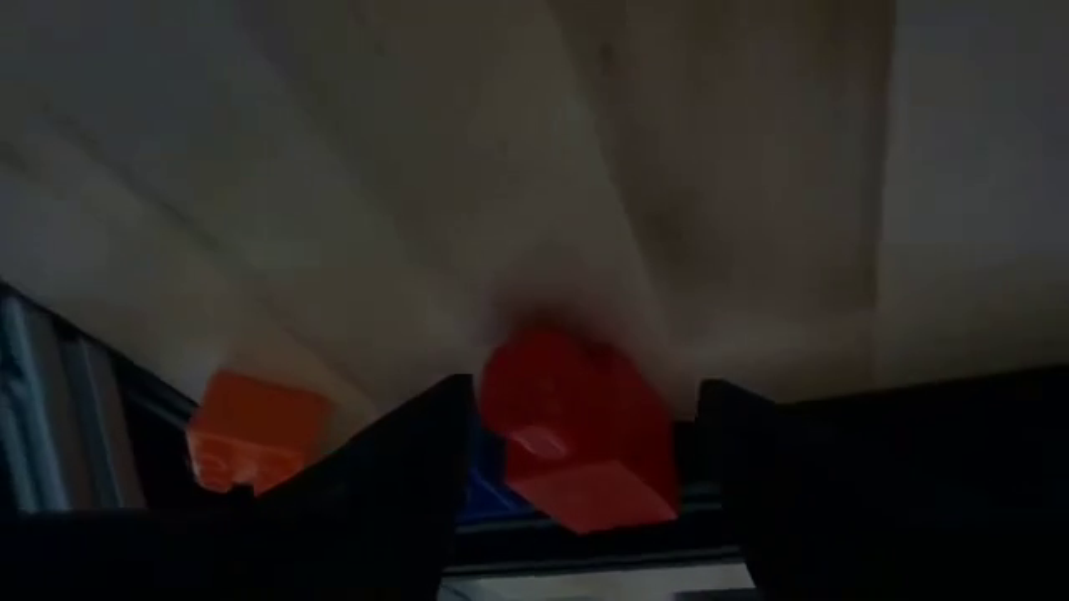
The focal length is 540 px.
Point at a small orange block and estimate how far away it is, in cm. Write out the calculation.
Position in the image: (254, 428)
Endpoints: (242, 483), (267, 383)
Size in the image = √((267 - 242)² + (483 - 383)²) = 103 px
Physical size ≈ 3.0 cm
Depth = focal length × physical size / size in the image = 540 × 3.0 / 103 = 15.7 cm
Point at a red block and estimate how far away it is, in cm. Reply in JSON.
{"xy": [570, 403], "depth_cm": 11.7}
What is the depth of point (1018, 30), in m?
0.074
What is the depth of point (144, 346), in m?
0.150
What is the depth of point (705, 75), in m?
0.082
